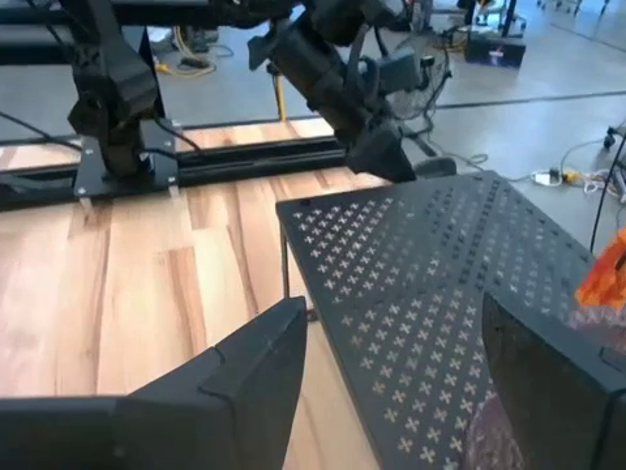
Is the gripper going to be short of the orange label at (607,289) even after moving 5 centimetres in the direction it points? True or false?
True.

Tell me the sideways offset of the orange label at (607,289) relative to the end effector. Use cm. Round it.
11 centimetres to the right.

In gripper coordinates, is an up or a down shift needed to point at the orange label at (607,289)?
Down.

